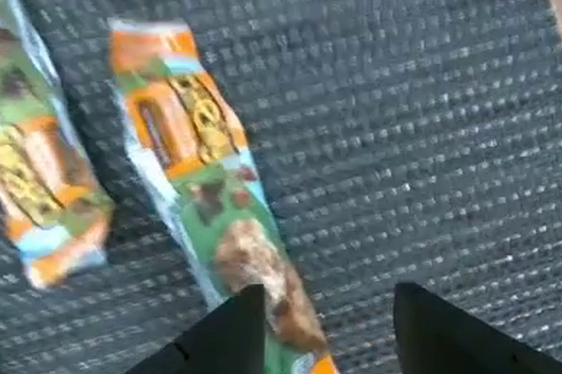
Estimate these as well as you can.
Question: Could you work out how far sideways the hand needs to shift to line up with the tan-and-orange bar near [207, 177] (centimetres)?
Answer: Left by 3.6 centimetres.

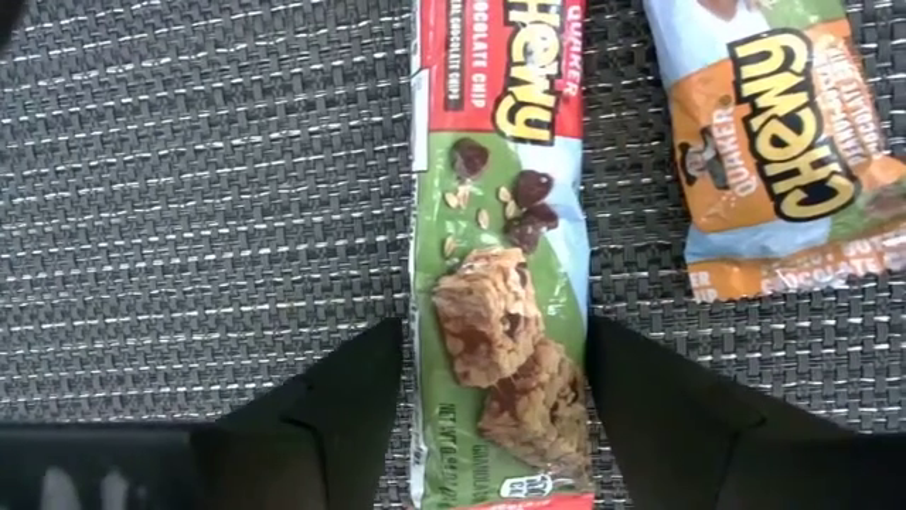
Question: Could you work out how far sideways the hand needs to shift to line up with the orange-and-blue bar near [786, 142] (centimetres)?
Answer: Right by 4.8 centimetres.

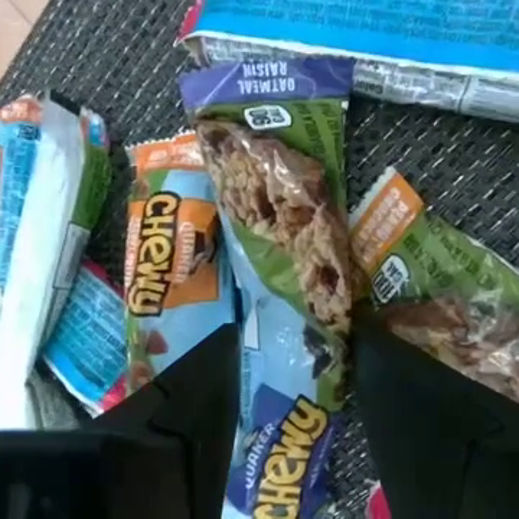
Question: Could you work out how far sideways the hand needs to shift to line up with the tan oatmeal-raisin bar near [283, 216] (centimetres)?
Answer: Left by 0.4 centimetres.

